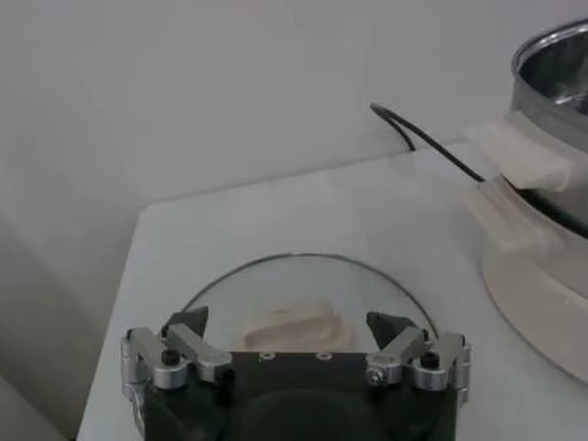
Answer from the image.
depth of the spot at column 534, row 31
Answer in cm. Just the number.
56.6

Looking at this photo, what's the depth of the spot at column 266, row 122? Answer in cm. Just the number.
57.2

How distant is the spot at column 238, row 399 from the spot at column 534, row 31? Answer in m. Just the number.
0.643

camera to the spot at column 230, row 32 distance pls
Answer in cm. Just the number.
49.5

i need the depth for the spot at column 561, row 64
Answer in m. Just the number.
0.364

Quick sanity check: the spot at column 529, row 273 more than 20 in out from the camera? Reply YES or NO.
NO

